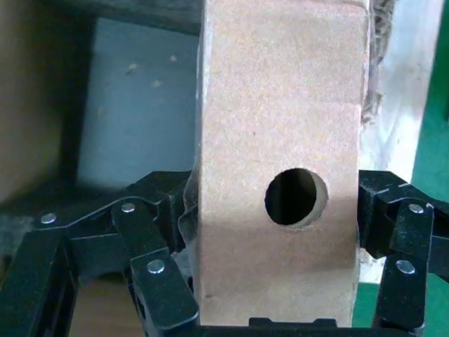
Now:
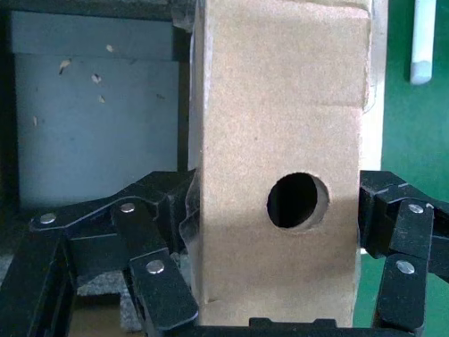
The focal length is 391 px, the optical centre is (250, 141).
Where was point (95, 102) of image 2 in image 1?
[153, 102]
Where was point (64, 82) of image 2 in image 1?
[130, 82]
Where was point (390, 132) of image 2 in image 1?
[422, 168]
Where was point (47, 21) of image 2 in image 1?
[125, 28]
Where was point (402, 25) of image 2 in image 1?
[448, 65]
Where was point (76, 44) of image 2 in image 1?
[145, 51]
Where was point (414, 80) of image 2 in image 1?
out of view
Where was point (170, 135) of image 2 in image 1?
hidden
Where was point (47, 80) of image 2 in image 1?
[116, 78]
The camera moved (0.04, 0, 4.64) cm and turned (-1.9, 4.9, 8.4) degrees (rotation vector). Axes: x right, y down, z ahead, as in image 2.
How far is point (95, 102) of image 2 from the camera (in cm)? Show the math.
Match in image 1: (153, 102)
Lens distortion: small
With the camera's turn undone = (153, 102) rotated by (1.9, -4.9, -8.4) degrees = (111, 105)
Parallax in x = 111 - 95 = 16 px
Pixels from centre = 111 - 250 = -139 px
Depth = (focal length · move right - pixels from centre · move ahead) / parallax = (391 · 0.04 - (-139) · 4.64) / 16 = (15.64 - (-644.96)) / 16 = 660.6 / 16 = 41.3 cm
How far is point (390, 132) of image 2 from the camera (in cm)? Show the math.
Match in image 1: (422, 168)
Lens distortion: small
With the camera's turn undone = (422, 168) rotated by (1.9, -4.9, -8.4) degrees = (385, 132)
Parallax in x = 385 - 390 = -5 px, too small to triangulate
Depth by eye ≈ 117.7 cm
